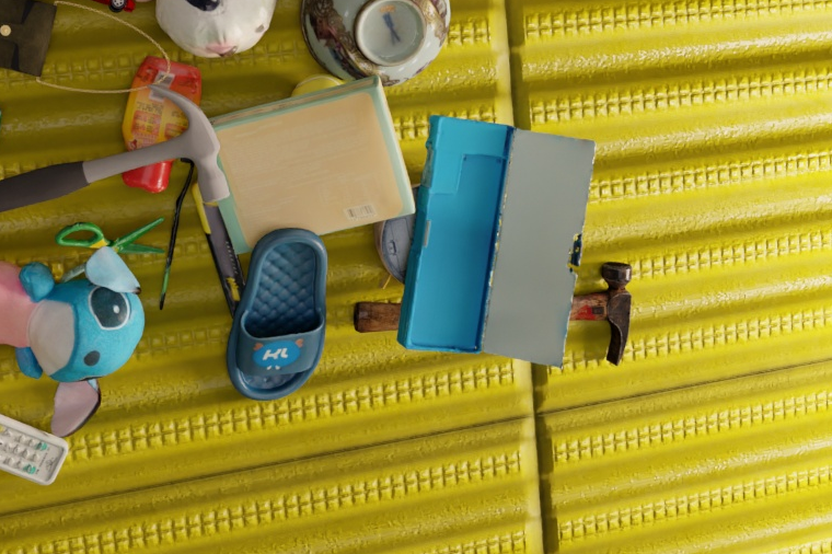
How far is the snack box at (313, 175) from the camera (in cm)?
101.6
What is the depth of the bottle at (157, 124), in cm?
101.9
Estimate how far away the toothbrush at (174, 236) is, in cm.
105.1
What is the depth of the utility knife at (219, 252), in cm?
106.4
